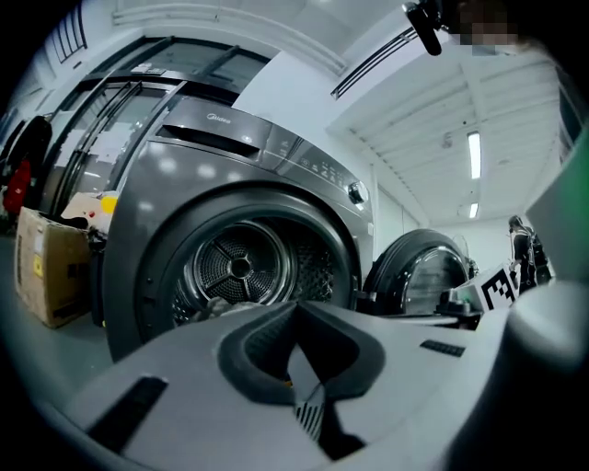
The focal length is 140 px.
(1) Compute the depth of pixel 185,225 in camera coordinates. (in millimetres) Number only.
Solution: 170
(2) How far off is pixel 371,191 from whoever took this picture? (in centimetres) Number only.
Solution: 209
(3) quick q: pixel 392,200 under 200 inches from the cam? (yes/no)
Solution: Yes.
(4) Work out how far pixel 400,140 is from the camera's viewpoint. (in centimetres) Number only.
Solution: 170
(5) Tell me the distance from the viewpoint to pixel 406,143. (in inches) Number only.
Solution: 68
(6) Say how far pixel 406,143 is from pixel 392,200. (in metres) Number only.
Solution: 1.42
